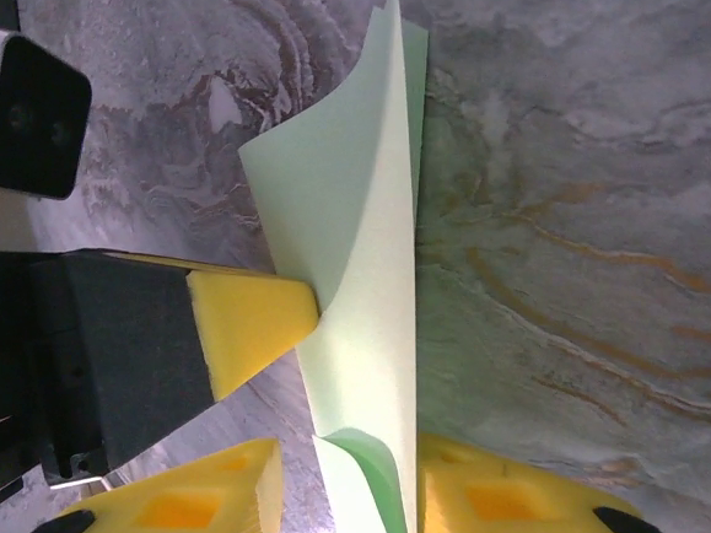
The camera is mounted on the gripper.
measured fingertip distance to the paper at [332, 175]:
71 mm
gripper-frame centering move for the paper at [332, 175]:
left by 2 mm; up by 42 mm
